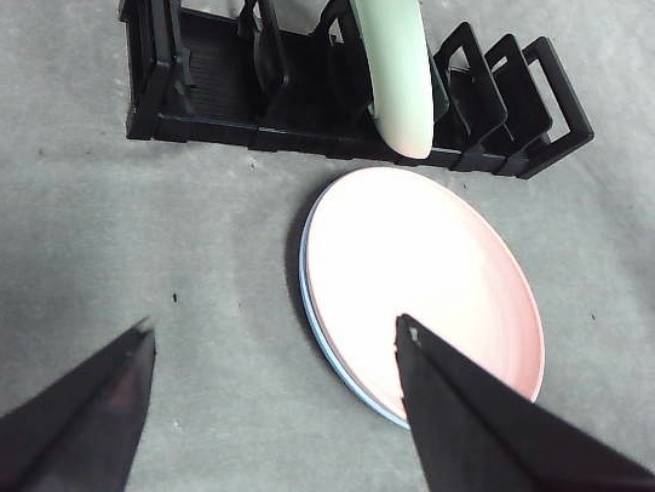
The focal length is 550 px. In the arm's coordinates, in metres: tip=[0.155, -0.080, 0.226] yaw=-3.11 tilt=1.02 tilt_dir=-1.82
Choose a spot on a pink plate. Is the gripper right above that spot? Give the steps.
Pink plate: at (425, 275)
Going straight down, the gripper lands at: (109, 472)
Offset right in the image ≈ 0.220 m
Offset up in the image ≈ 0.153 m
Image right, in the arm's axes = (cos(yaw), sin(yaw)) = (cos(-3.11), sin(-3.11)) = (-1.000, -0.032)
Image up, in the arm's axes = (-sin(yaw), cos(yaw)) = (0.032, -1.000)
Move = offset right · image right + offset up · image up = 0.220 · (-1.000, -0.032) + 0.153 · (0.032, -1.000) = (-0.215, -0.160) m
New position = tip + move = (0.155, -0.080) + (-0.215, -0.160) = (-0.060, -0.240) m
Length of the move = √((-0.215)² + (-0.160)²) = 0.268 m
Lined up (within 0.02 m)? 0.268 ≥ 0.02, so no
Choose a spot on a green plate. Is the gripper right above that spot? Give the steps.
Green plate: at (389, 45)
Going straight down, the gripper lands at: (109, 472)
Offset right in the image ≈ 0.106 m
Offset up in the image ≈ 0.224 m
Image right, in the arm's axes = (cos(yaw), sin(yaw)) = (cos(-3.11), sin(-3.11)) = (-1.000, -0.032)
Image up, in the arm's axes = (-sin(yaw), cos(yaw)) = (0.032, -1.000)
Move = offset right · image right + offset up · image up = 0.106 · (-1.000, -0.032) + 0.224 · (0.032, -1.000) = (-0.099, -0.227) m
New position = tip + move = (0.155, -0.080) + (-0.099, -0.227) = (0.056, -0.307) m
Length of the move = √((-0.099)² + (-0.227)²) = 0.248 m
Lined up (within 0.02 m)? 0.248 ≥ 0.02, so no
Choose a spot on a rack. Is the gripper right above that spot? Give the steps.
Rack: at (208, 80)
Going straight down, the gripper lands at: (109, 472)
Offset right in the image ≈ 0.026 m
Offset up in the image ≈ 0.269 m
Image right, in the arm's axes = (cos(yaw), sin(yaw)) = (cos(-3.11), sin(-3.11)) = (-1.000, -0.032)
Image up, in the arm's axes = (-sin(yaw), cos(yaw)) = (0.032, -1.000)
Move = offset right · image right + offset up · image up = 0.026 · (-1.000, -0.032) + 0.269 · (0.032, -1.000) = (-0.017, -0.270) m
New position = tip + move = (0.155, -0.080) + (-0.017, -0.270) = (0.138, -0.350) m
Length of the move = √((-0.017)² + (-0.270)²) = 0.271 m
Lined up (within 0.02 m)? 0.271 ≥ 0.02, so no
